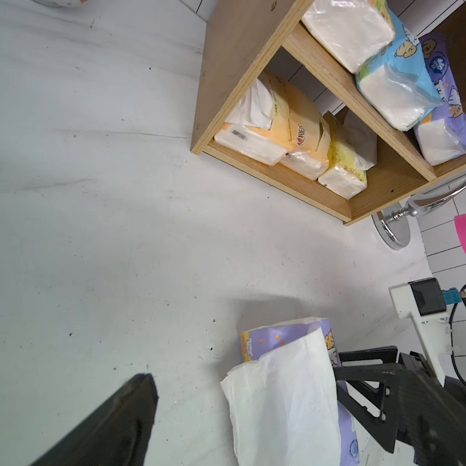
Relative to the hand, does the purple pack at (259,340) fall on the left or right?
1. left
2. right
1.
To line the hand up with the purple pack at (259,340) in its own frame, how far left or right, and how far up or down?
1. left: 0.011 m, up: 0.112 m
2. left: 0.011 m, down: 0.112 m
2.
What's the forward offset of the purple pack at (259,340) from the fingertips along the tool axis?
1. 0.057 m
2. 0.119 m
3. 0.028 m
2.
